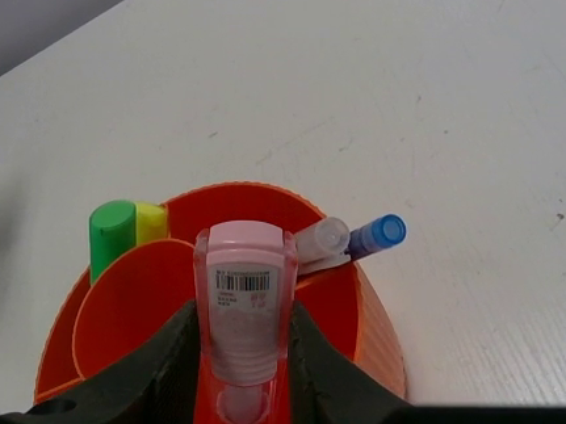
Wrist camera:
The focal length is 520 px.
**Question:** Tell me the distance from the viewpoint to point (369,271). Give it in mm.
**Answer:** 290 millimeters.

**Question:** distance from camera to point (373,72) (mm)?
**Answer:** 383 millimeters.

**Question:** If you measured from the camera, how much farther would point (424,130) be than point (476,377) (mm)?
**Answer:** 97 millimeters.

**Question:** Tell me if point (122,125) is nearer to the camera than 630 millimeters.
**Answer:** Yes.

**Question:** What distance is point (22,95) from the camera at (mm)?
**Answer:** 631 millimeters.

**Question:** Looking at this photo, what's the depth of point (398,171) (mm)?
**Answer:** 321 millimeters.

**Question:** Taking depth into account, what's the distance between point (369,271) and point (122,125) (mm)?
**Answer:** 307 millimeters.

